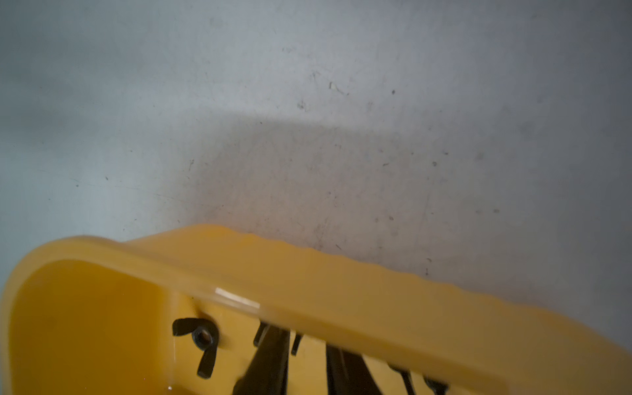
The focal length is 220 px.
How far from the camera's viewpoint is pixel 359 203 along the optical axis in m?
0.106

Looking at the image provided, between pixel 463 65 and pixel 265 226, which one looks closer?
pixel 463 65

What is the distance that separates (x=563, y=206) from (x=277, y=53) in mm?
136

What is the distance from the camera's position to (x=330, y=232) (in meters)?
0.111

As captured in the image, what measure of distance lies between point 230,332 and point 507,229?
15.0 cm

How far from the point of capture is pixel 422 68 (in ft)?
0.304

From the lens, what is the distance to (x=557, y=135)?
0.086m

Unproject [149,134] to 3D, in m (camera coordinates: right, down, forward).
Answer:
(-0.093, -0.034, 0.128)

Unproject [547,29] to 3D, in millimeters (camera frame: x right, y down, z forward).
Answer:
(88, -58, 82)

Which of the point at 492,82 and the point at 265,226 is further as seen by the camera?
the point at 265,226

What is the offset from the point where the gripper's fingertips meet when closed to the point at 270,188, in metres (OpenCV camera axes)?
(-0.022, -0.055, 0.020)

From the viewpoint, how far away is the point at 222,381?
0.138 m

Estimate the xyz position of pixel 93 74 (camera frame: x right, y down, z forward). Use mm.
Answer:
(-129, -68, 131)

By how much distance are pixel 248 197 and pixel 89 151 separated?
0.367 ft

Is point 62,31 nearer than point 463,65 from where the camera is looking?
No

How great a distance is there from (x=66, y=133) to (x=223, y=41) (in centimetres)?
12.3

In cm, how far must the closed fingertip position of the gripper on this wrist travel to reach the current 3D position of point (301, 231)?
4.0

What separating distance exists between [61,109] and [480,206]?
24.2cm

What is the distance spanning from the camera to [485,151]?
0.092m

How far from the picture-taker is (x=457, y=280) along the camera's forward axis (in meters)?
0.102

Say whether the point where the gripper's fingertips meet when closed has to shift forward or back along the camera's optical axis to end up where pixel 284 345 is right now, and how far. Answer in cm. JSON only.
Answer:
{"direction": "back", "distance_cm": 2.2}

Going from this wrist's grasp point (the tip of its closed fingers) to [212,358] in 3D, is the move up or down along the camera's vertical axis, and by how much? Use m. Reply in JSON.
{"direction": "down", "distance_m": 0.035}

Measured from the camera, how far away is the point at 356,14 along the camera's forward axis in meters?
0.096

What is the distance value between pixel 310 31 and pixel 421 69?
5.2cm

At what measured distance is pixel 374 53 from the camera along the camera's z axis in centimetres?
9.6
